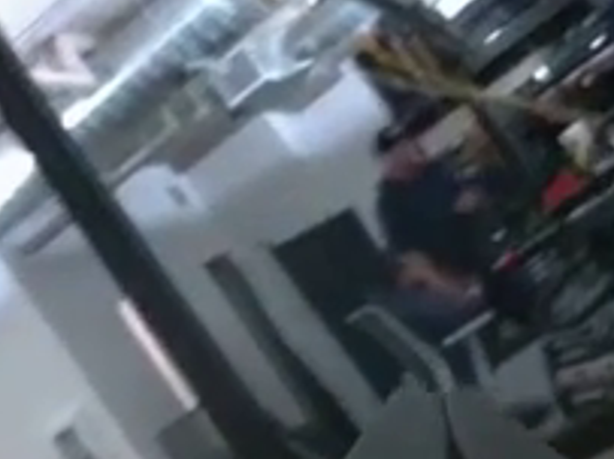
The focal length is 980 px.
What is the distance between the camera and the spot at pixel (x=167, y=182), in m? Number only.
5.32
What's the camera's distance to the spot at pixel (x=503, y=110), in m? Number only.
4.93
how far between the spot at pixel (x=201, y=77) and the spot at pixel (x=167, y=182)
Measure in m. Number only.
0.60
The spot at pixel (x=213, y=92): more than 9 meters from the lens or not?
No
